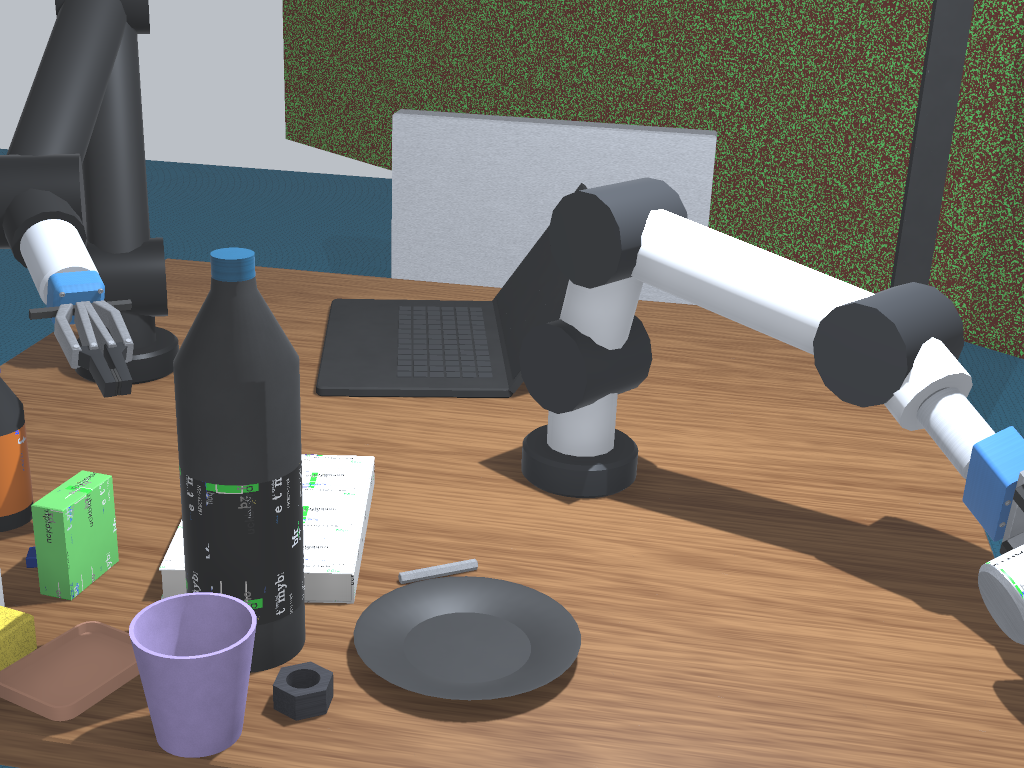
- Can you tell me whether the cup at (199, 685) or the laptop at (441, 338) is closer to the camera?
- The cup
- If you stretched a string from the point at (238, 548) straight to the cup at (199, 685), how long would it be (mm)? A rough figure will do.
- 116 millimetres
- Estimate the camera's range to the tray at (71, 671). Report lengths in mm. A rough figure will do.
- 961 millimetres
